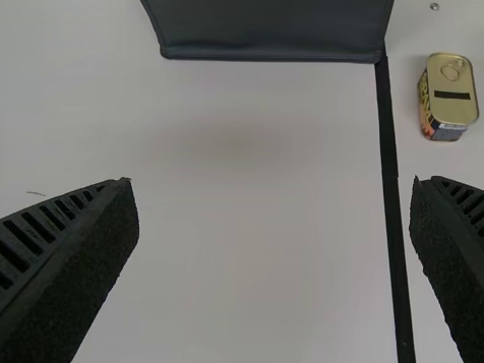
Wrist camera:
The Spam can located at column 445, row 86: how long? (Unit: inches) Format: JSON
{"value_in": 4.3}
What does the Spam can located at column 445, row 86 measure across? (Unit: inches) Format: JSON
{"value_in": 2.6}
